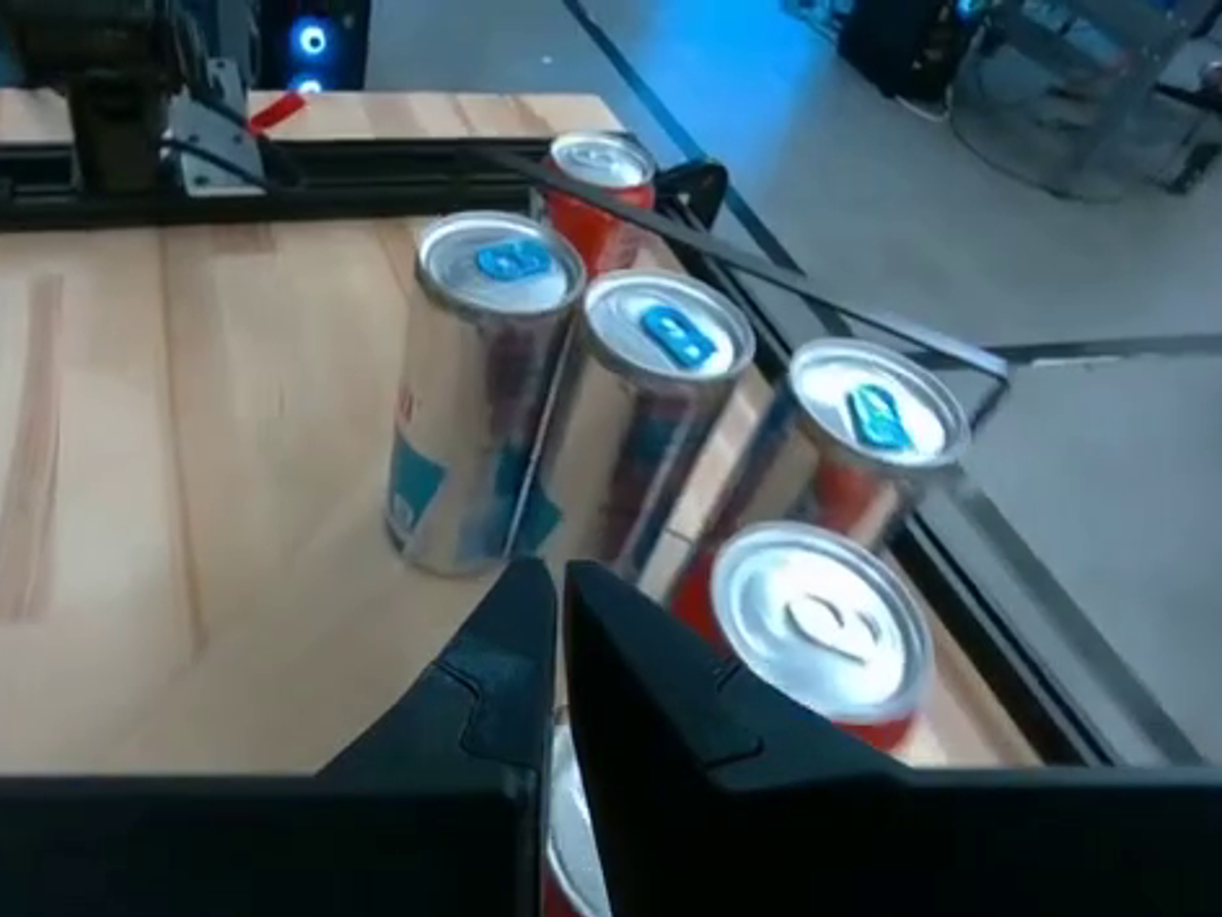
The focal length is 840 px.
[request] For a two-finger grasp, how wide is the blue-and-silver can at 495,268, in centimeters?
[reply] Approximately 5.0 cm.
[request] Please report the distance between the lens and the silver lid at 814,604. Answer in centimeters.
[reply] Around 20.4 cm.
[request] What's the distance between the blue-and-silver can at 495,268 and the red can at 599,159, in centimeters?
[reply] Best guess: 21.0 cm.
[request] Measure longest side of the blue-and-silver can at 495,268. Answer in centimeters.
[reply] Estimated 13.6 cm.
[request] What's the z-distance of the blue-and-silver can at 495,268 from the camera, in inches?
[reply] I'd estimate 10.2 in.
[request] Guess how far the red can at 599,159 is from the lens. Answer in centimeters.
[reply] Somewhere near 43.6 cm.
